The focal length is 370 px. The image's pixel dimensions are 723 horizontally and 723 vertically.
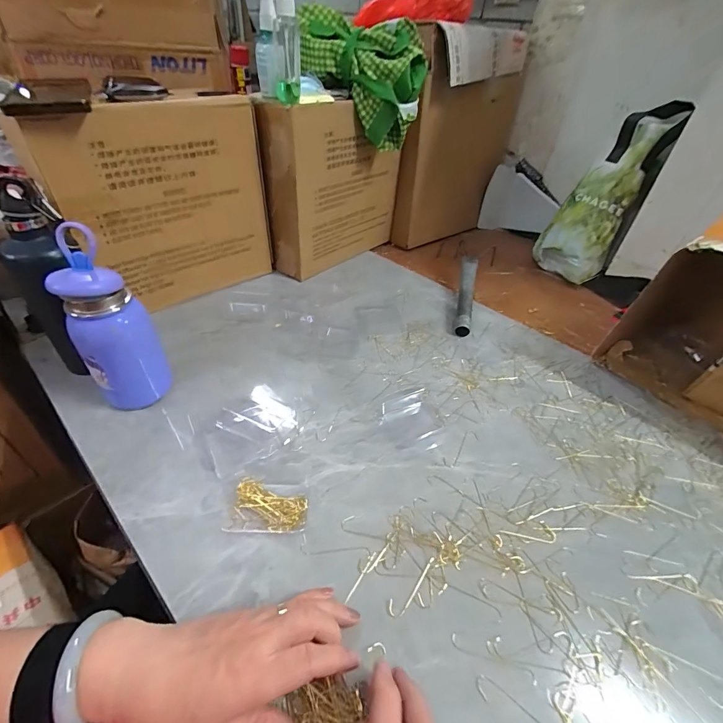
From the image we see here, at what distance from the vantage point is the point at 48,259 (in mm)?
395

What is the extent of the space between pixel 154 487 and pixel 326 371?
24.3 cm

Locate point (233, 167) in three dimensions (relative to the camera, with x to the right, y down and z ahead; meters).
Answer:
(-0.197, -0.298, 0.570)

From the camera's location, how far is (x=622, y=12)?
69.3cm

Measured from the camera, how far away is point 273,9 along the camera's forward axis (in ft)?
1.619

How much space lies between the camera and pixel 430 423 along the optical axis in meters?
0.457

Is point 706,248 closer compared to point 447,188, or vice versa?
point 706,248

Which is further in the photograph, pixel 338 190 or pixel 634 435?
pixel 338 190

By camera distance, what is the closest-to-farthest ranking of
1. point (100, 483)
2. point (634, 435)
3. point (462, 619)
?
1. point (462, 619)
2. point (100, 483)
3. point (634, 435)

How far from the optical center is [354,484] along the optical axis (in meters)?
0.388

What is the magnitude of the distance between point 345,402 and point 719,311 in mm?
640

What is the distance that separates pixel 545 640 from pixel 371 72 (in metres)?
0.739

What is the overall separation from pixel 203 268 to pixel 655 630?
0.705 metres

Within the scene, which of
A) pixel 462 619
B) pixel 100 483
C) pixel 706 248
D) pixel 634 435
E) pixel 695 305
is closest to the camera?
pixel 462 619

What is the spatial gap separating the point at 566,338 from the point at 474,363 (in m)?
0.217

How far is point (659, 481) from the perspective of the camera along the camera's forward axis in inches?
16.39

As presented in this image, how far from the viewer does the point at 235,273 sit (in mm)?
663

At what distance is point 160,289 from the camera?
1.914 ft

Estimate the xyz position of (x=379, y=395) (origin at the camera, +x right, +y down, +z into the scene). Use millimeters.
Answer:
(24, 44, 487)

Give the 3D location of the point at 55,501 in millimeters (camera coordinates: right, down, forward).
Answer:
(-547, 250, 662)

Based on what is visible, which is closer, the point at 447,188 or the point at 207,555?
the point at 207,555

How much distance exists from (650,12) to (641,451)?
0.791m

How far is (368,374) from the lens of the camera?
20.30 inches
